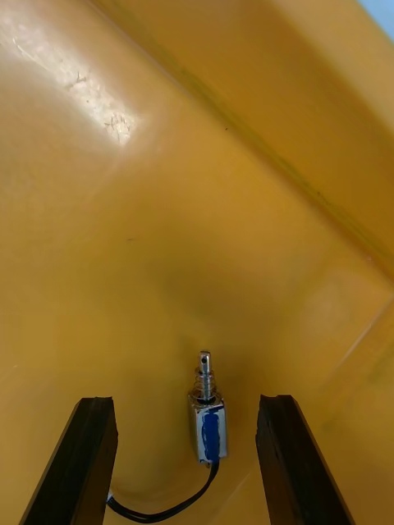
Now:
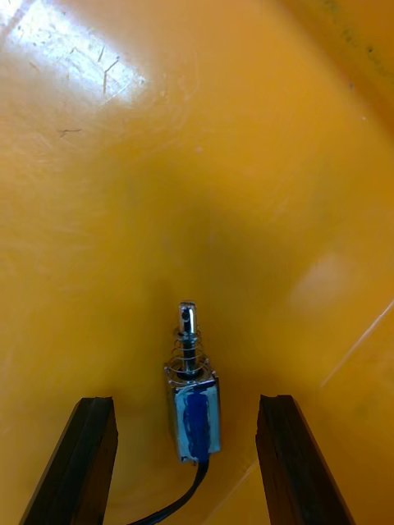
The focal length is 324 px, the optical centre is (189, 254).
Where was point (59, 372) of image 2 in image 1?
[116, 399]
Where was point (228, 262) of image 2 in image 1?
[231, 322]
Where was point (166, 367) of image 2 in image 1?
[189, 395]
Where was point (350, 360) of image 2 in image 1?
[320, 390]
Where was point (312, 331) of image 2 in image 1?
[291, 369]
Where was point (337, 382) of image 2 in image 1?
[311, 407]
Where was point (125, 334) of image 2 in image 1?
[162, 372]
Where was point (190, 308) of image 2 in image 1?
[207, 355]
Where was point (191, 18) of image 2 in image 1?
[207, 175]
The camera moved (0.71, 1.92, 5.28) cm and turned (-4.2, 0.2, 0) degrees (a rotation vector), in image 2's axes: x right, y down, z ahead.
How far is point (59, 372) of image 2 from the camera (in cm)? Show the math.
Same point in image 1: (116, 399)
Lens distortion: small
With the camera's turn undone = (116, 399) rotated by (4.2, -0.2, 0) degrees = (117, 371)
Shift in x = 117 - 59 = 58 px
Pixels from centre = 117 - 189 = -72 px
Depth = (focal length · move right - pixels from centre · move ahead) / shift = (324 · 0.71 - (-72) · 5.28) / 58 = (230.04 - (-380.16)) / 58 = 610.2 / 58 = 10.5 cm
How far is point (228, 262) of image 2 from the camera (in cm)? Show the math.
Same point in image 1: (231, 322)
Lens distortion: small
With the camera's turn undone = (231, 322) rotated by (4.2, -0.2, 0) degrees = (229, 298)
Shift in y = 298 - 262 = 36 px
Pixels from centre = 298 - 254 = 44 px
Depth = (focal length · move down - pixels from centre · move ahead) / shift = (324 · 1.92 - 44 · 5.28) / 36 = (622.08 - 232.32) / 36 = 389.76 / 36 = 10.8 cm
